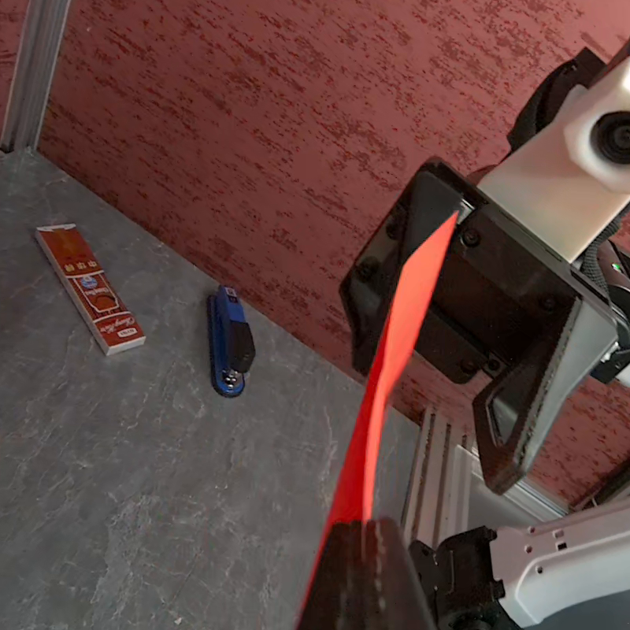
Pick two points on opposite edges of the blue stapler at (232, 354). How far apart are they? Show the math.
Physical span ≈ 14.0 cm
Opposite edges: (228, 288), (235, 396)
Span in pixels = √((235 - 228)² + (396 - 288)²) = 108 px
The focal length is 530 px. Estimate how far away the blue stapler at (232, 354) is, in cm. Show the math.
Distance = focal length × physical span / span in pixels = 530 × 14.0 / 108 = 68.7 cm
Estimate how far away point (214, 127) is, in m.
0.73
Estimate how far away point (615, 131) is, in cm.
18.6
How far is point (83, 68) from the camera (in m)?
0.75
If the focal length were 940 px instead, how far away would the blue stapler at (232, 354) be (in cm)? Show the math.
Distance = focal length × physical span / span in pixels = 940 × 14.0 / 108 = 121.9 cm
